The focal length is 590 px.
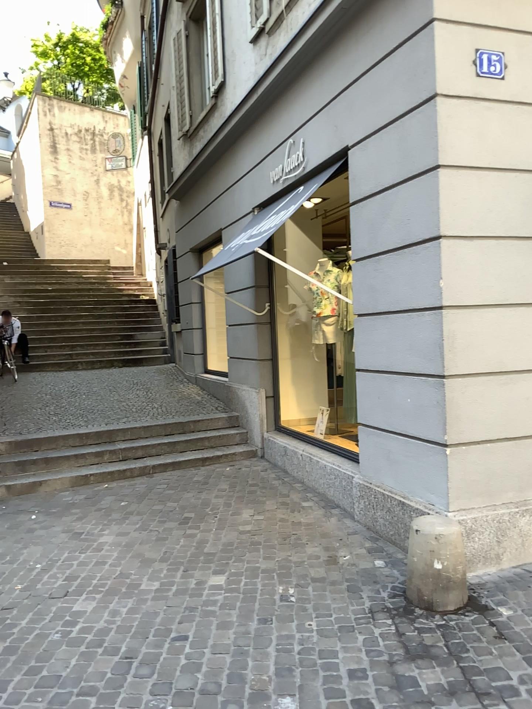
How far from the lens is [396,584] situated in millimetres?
3387

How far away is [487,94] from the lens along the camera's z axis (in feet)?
11.5

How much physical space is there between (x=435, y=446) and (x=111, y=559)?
2.22 meters

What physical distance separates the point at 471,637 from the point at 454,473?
0.95 m

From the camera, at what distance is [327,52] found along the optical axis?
452 centimetres

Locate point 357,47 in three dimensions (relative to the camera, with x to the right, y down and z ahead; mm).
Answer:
(631, -2133, 4125)

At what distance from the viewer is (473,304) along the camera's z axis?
11.5 ft

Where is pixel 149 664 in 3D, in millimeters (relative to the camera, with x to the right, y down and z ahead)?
(-540, 1436, 2715)

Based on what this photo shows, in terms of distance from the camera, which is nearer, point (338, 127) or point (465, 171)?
point (465, 171)

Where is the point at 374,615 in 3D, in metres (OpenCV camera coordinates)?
(0.55, 1.36, 3.06)

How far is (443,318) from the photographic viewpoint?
11.3ft

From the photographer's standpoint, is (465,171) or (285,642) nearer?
(285,642)

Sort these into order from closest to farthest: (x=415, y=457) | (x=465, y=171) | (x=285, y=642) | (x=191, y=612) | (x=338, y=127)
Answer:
(x=285, y=642) → (x=191, y=612) → (x=465, y=171) → (x=415, y=457) → (x=338, y=127)

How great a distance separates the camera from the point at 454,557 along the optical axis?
124 inches

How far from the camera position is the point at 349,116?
4.26 meters

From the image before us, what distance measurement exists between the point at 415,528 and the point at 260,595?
0.94 metres

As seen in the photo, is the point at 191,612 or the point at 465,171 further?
the point at 465,171

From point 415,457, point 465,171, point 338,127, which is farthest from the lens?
point 338,127

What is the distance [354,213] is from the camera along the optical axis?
4.25 meters

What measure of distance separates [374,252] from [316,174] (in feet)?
4.01

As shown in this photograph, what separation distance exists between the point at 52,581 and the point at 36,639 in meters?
0.65

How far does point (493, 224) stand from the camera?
3537 millimetres

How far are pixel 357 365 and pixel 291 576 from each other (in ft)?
5.11
